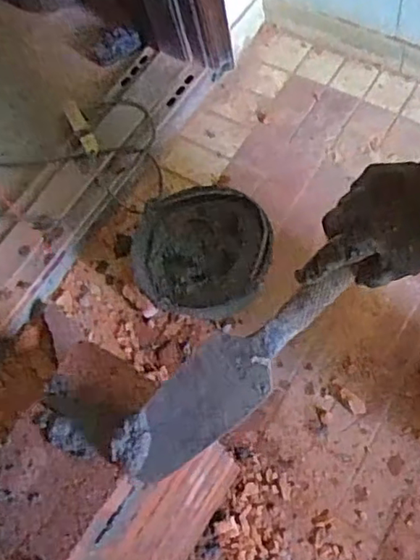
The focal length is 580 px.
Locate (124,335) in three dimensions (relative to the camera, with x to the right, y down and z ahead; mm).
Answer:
(-179, 124, 1284)

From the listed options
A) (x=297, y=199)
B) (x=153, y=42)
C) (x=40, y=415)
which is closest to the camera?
(x=40, y=415)

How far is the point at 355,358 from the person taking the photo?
117.5 centimetres

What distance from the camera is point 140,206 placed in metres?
1.416

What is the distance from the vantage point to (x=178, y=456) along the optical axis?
0.570 meters

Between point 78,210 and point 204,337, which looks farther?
point 78,210

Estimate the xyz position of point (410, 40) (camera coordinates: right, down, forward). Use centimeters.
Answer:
(48.4, -56.6, 138.1)

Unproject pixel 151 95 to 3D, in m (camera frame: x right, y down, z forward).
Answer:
(-0.134, -0.449, 1.493)

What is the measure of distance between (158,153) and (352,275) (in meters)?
1.009

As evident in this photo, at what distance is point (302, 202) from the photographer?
1.347m

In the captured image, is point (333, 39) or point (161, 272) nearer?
point (161, 272)

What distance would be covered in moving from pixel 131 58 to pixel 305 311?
122.0cm

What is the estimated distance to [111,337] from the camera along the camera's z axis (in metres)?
1.279

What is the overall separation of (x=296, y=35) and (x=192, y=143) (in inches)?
17.31

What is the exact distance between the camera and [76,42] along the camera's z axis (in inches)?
60.70

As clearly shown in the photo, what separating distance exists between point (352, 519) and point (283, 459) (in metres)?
0.172

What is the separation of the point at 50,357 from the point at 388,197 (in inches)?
39.77

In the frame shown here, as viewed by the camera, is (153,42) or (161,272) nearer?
(161,272)

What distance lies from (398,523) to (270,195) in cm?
76.6

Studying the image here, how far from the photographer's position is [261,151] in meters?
1.450

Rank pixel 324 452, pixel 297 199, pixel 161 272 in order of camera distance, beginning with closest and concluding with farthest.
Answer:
pixel 324 452
pixel 161 272
pixel 297 199

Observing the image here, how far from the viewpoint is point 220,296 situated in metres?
1.184

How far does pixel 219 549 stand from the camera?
3.420 ft
